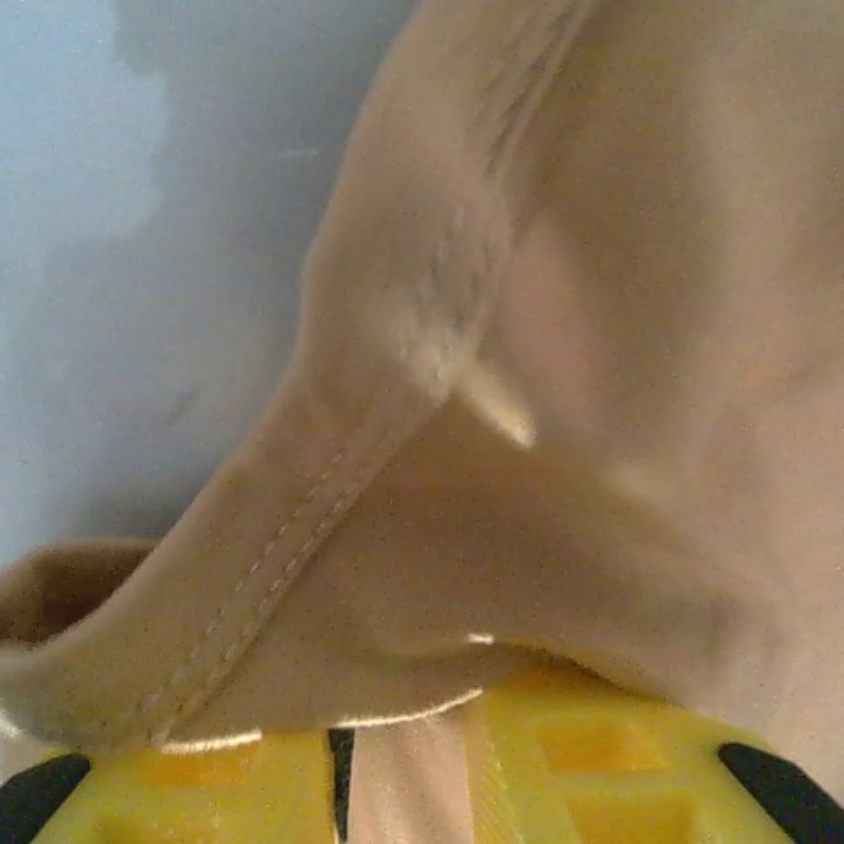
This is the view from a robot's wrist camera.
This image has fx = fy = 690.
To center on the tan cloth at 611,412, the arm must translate right.
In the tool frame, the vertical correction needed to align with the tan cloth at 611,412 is 3.6 cm up.
